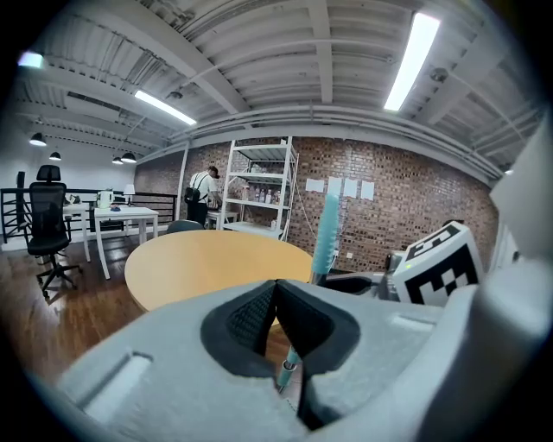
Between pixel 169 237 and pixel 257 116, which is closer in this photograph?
pixel 169 237

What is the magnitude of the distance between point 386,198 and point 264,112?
258.2 centimetres

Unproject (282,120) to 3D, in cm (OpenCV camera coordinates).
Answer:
(11.6, -179.9, 203.6)

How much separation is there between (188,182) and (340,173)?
12.241ft

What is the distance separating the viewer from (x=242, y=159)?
2.65 meters

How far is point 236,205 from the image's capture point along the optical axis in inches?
107.44

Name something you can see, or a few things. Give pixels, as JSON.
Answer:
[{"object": "mop pole", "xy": [327, 232]}]

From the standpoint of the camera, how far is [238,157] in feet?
8.77

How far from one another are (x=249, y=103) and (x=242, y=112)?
34.8cm

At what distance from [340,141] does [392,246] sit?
2118 mm

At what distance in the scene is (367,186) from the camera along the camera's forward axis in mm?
1939

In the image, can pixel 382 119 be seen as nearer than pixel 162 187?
Yes

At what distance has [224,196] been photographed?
2.02 m

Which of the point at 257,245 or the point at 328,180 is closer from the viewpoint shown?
the point at 257,245

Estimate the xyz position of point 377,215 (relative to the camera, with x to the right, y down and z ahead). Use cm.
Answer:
(173.0, -6.5, 192.0)

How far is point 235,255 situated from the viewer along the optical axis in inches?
26.95

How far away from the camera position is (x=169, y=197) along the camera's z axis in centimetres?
303.6

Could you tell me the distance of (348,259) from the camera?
6.914 feet
